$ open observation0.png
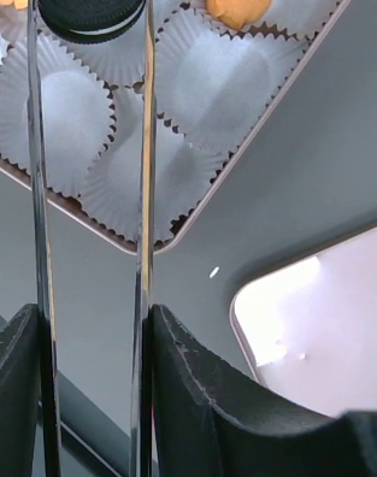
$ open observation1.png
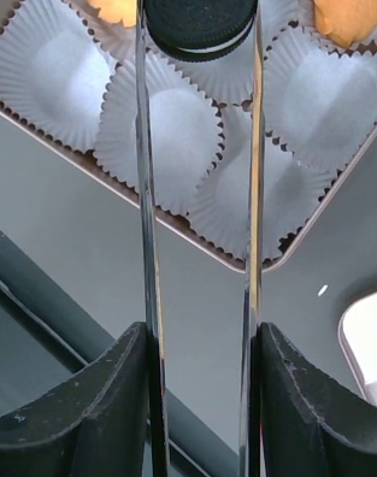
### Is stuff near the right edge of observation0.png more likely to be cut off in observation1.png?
yes

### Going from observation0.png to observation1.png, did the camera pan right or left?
left

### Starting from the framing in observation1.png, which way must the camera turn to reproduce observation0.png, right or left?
right

